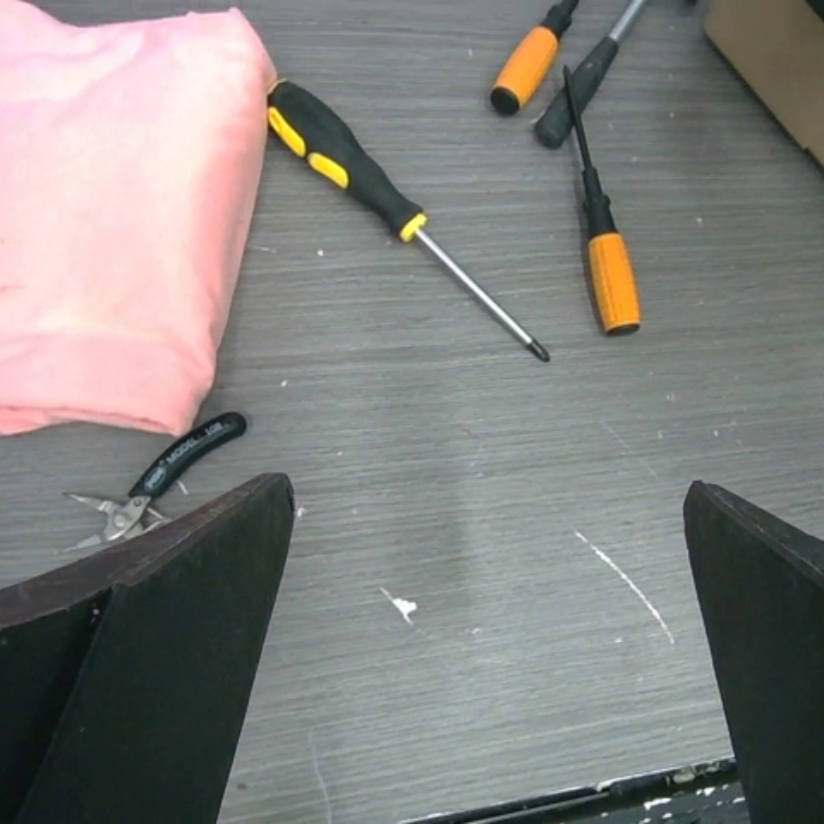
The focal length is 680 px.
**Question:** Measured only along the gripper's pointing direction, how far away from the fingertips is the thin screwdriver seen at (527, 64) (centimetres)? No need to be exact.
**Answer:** 31 centimetres

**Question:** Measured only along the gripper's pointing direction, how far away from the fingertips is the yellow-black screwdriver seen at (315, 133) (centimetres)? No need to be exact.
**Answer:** 24 centimetres

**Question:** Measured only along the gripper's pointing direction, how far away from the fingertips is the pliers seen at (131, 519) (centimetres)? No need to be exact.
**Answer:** 8 centimetres

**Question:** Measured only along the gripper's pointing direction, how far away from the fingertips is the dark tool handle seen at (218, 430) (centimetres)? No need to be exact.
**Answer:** 11 centimetres

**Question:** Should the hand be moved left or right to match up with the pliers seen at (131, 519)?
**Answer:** left

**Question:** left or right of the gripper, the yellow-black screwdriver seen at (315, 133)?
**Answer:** left

